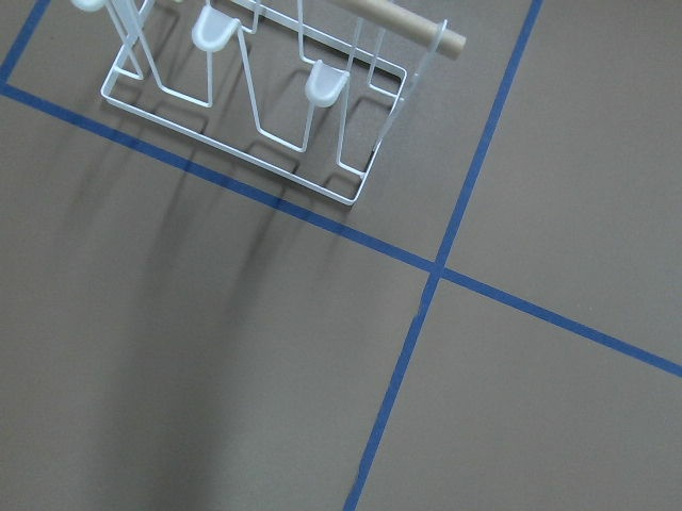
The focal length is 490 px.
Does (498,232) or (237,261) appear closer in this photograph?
(237,261)

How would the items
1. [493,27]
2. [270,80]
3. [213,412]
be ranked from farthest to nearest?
[493,27]
[270,80]
[213,412]

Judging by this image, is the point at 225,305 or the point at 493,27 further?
the point at 493,27

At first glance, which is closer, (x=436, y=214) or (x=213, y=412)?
(x=213, y=412)

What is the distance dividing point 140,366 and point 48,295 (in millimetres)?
92

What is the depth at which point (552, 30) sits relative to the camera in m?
0.477

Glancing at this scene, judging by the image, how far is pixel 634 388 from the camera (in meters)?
0.452

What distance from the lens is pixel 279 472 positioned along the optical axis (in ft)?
1.321

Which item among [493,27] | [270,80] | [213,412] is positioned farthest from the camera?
[493,27]

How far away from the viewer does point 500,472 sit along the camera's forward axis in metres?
0.427

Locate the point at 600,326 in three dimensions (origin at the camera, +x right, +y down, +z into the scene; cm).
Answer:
(23.8, 6.7, 45.3)

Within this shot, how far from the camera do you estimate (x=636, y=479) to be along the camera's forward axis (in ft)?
1.454

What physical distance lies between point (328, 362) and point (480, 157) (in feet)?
0.758

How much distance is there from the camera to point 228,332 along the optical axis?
0.409m

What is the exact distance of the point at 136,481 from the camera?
388 mm

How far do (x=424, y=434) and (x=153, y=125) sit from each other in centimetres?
35.0

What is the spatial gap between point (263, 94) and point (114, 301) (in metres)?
0.215

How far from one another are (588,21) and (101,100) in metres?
0.461

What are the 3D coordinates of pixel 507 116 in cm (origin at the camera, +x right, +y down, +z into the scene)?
(15.5, -12.9, 46.2)

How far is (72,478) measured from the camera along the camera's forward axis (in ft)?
1.252

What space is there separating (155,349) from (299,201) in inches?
6.72

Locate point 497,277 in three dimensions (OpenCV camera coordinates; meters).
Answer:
(0.140, 0.021, 0.445)

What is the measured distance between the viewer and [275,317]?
1.361 feet
